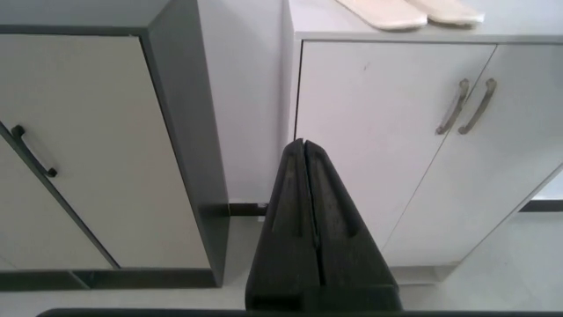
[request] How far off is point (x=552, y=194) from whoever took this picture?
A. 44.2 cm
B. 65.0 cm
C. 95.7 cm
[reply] C
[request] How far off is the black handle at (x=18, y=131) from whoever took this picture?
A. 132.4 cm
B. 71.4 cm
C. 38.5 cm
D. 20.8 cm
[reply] C
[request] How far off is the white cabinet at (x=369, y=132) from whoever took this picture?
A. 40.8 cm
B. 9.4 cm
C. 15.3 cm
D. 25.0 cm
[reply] A
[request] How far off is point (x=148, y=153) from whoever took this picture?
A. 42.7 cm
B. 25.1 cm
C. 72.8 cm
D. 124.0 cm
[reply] A
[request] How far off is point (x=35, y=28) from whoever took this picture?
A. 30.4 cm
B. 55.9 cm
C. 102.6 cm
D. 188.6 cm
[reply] A
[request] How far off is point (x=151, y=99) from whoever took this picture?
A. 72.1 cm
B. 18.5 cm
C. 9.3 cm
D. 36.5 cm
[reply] D
